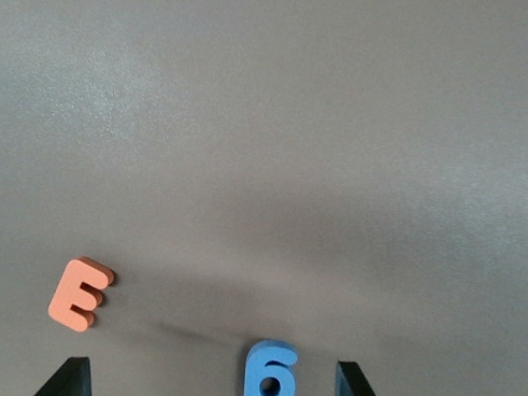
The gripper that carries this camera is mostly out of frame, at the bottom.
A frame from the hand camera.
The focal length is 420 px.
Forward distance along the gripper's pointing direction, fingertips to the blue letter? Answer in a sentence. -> Along the gripper's pointing direction, the blue letter lies ahead of the fingertips by 3.6 centimetres.
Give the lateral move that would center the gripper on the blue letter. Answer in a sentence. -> Relative to the jaws, the side-to-side position of the blue letter is 2.5 centimetres to the right.
